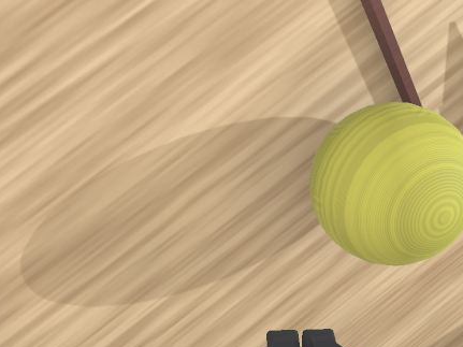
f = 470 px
### Euclidean distance, fingertips → the ball?
It's 71 mm.

### If the end effector travels 63 mm straight along where it's pointed, does it stop short of the surface at column 76, row 77?
Yep.

### Q: in the tool frame, how should the end effector translate to align with the pencil at column 391, row 51?
48 mm to the right and 56 mm up should do it.

### How far are you from the surface at column 191, row 179? Measure from the fingertips.
That's about 102 mm.

